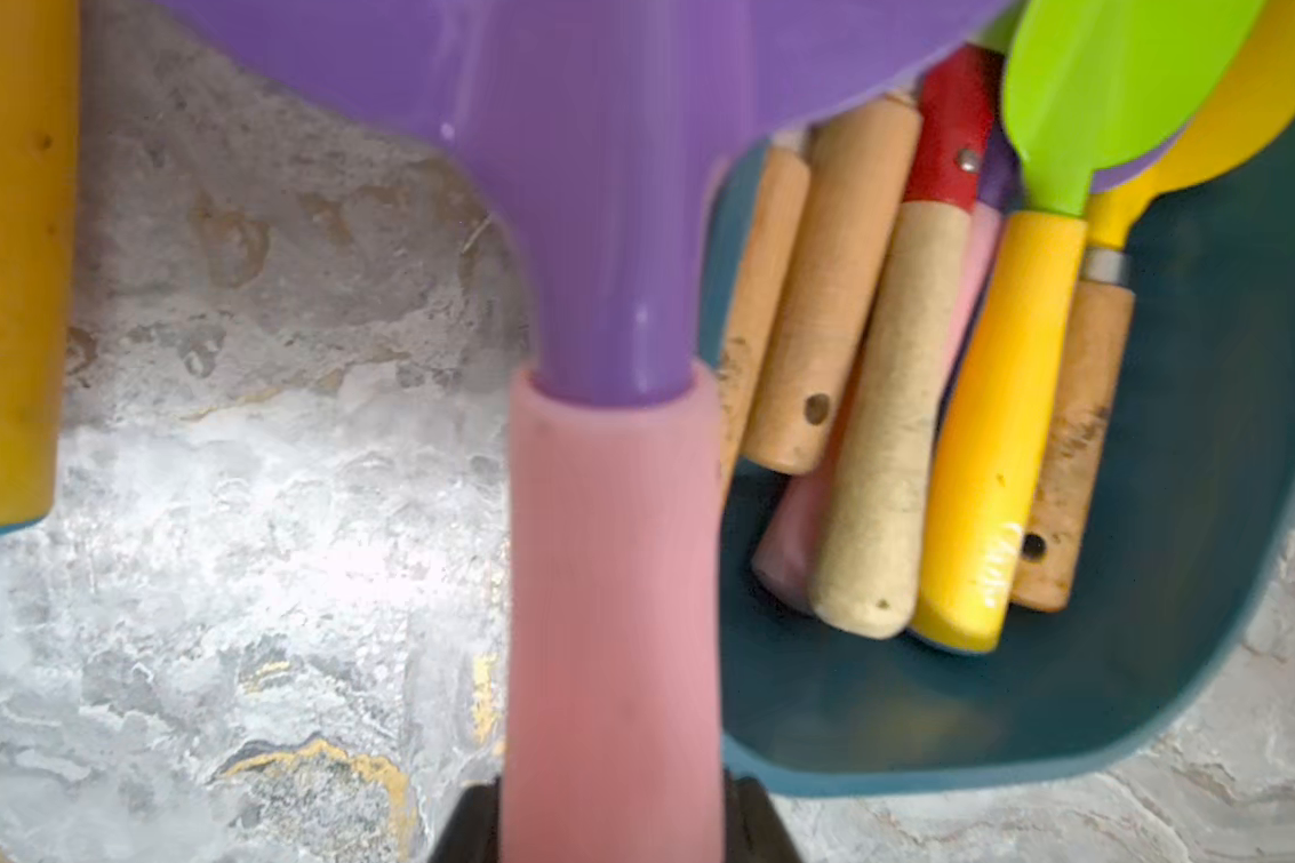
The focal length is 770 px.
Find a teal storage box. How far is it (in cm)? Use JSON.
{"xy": [1257, 256], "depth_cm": 18.1}
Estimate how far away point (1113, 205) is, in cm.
19.2
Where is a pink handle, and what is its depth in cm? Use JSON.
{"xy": [617, 856], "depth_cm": 6.5}
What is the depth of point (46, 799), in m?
0.16
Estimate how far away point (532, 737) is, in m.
0.07
